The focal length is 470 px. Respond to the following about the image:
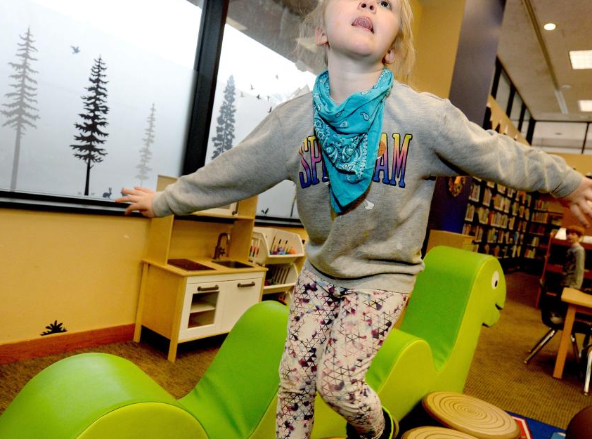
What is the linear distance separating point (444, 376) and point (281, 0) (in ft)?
11.4

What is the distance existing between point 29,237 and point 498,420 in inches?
99.0

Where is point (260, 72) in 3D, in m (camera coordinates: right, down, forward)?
(-0.30, -1.24, 4.13)

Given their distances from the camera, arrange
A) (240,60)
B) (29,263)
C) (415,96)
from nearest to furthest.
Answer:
(415,96)
(29,263)
(240,60)

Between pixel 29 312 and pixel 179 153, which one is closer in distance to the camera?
pixel 29 312

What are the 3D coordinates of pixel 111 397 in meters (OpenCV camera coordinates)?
(-0.40, 0.39, 1.04)

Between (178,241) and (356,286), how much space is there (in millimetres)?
2592

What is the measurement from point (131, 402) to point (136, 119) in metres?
2.57

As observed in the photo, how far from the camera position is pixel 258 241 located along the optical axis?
3842 mm

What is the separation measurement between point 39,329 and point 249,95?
2.37m

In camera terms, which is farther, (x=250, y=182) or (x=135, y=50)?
(x=135, y=50)

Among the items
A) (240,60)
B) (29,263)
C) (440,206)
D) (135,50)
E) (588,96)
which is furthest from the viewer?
(588,96)

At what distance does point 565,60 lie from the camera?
8.11 m

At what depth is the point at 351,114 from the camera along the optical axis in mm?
1039

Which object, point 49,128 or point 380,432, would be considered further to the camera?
point 49,128

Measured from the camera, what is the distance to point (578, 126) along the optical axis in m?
11.7

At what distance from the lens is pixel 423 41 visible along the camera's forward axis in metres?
5.25

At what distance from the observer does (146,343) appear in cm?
325

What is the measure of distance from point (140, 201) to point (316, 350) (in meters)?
0.60

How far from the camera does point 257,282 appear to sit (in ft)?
11.7

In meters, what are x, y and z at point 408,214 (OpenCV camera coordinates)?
(0.27, -0.01, 1.13)

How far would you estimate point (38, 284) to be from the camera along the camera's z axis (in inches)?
107

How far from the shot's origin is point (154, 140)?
339cm
